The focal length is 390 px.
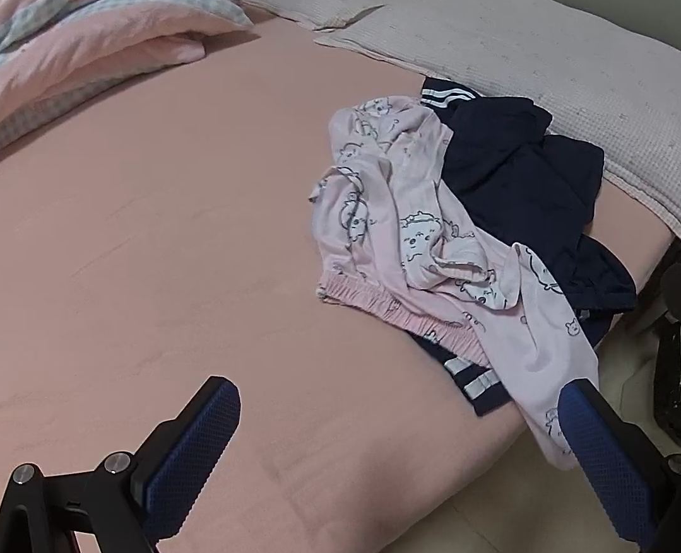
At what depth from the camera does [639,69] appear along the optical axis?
0.390 m

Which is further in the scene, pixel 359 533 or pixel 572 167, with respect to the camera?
pixel 572 167

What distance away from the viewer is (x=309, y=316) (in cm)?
31.2

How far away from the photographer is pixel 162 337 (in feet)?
1.026

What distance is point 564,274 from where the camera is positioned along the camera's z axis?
0.824ft

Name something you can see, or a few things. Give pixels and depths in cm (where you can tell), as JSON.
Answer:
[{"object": "navy garment", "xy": [528, 188], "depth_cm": 30.1}, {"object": "bed", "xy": [118, 277], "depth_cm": 35.7}, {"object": "folded pink quilt", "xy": [62, 45]}, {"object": "pillow", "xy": [560, 75], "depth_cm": 41.6}]

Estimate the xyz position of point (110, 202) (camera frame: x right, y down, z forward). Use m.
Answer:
(-0.293, -0.089, 0.428)

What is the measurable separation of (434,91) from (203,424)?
0.493 m

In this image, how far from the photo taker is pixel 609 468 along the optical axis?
67 millimetres

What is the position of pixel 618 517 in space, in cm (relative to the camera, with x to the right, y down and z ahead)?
(6.0, 5.6, 5.9)

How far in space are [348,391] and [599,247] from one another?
8.84 inches

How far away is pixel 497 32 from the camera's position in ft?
1.698

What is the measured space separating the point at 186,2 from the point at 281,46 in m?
0.213

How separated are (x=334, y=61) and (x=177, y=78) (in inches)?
11.71

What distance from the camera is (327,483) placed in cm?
23.5

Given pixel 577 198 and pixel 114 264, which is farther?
pixel 114 264

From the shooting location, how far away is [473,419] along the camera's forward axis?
0.816ft

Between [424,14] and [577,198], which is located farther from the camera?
[424,14]
